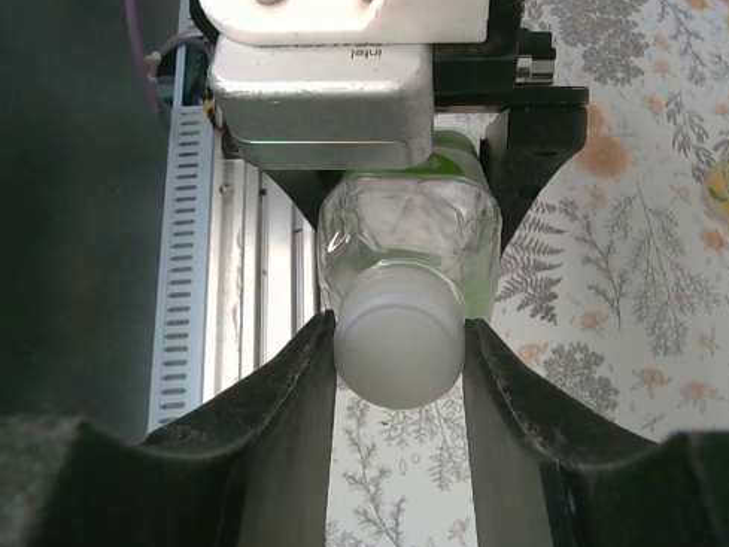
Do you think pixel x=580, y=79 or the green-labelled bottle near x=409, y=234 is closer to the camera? the green-labelled bottle near x=409, y=234
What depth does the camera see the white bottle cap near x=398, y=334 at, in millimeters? approximately 138 millimeters
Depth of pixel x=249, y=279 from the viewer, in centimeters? approximately 49.6 centimeters
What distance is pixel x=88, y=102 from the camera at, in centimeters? approximately 56.2 centimeters
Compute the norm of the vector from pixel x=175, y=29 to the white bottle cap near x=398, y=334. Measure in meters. approximately 0.551 meters
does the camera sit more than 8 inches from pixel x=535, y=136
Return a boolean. false
